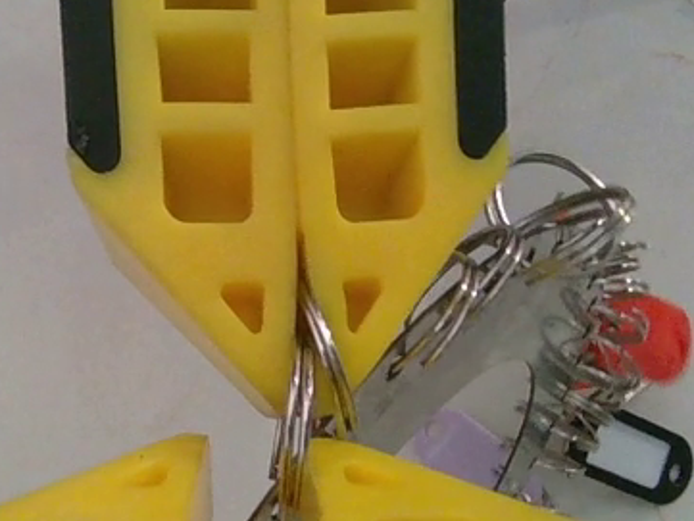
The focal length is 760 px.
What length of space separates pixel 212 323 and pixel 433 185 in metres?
0.030

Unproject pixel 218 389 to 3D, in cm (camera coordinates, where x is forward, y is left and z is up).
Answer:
(29.9, 5.1, -5.0)

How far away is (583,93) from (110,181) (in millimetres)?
263

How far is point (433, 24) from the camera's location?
0.087 m

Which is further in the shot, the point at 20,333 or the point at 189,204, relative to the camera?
the point at 20,333

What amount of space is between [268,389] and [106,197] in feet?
0.093

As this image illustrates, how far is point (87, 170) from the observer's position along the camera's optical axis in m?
0.082

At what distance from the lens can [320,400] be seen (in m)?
0.091

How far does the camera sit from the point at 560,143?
30.3 centimetres

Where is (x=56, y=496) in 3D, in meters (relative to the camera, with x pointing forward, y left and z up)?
(0.074, 0.029, -0.023)

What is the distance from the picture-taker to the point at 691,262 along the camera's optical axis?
10.82 inches

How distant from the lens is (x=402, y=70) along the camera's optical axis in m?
0.091

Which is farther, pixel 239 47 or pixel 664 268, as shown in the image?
pixel 664 268

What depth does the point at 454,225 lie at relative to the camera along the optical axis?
3.53 inches

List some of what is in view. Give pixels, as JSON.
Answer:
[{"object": "thin silver wire split ring", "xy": [306, 360]}, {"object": "flat grey metal keyring", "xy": [477, 348]}]

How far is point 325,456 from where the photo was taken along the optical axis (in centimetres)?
8.6

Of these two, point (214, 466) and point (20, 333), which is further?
point (20, 333)

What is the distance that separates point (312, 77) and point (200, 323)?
0.100 ft
